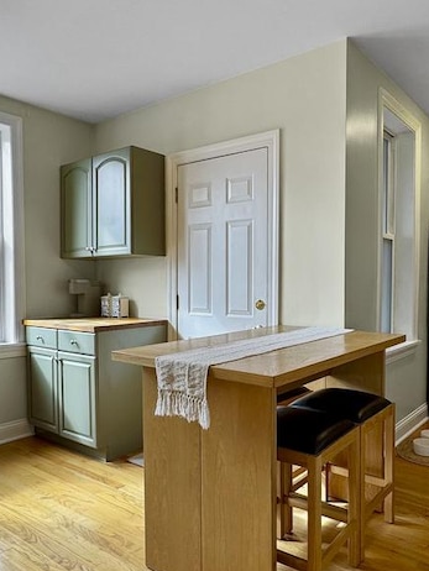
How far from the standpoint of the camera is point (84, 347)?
3372 millimetres

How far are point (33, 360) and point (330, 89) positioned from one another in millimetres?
2803

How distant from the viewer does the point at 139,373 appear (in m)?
3.51

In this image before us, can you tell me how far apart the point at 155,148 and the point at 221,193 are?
808mm

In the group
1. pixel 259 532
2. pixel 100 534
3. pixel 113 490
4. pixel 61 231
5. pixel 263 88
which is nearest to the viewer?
pixel 259 532

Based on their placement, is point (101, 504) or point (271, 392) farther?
point (101, 504)

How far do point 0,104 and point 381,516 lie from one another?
3.80 meters

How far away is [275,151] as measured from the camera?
321cm

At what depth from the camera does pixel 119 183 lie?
3.80 m

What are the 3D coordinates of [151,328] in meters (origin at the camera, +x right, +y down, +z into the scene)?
(-0.47, 0.34, 3.75)

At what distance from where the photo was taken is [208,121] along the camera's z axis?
3664 millimetres

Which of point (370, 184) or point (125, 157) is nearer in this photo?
point (370, 184)

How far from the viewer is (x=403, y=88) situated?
360 cm

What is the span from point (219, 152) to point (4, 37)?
1.35 metres

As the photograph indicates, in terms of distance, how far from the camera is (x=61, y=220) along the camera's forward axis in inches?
170

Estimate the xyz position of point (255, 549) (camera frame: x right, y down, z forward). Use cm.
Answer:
(13, 89, 152)

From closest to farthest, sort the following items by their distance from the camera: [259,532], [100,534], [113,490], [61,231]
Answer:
[259,532], [100,534], [113,490], [61,231]

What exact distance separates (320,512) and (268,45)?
8.59 feet

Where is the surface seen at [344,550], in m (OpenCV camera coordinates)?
(0.57, 1.17, 1.96)

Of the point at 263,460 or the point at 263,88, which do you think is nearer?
the point at 263,460

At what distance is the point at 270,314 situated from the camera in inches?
125

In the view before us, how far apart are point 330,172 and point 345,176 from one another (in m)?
0.10

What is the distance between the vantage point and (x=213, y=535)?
165 centimetres
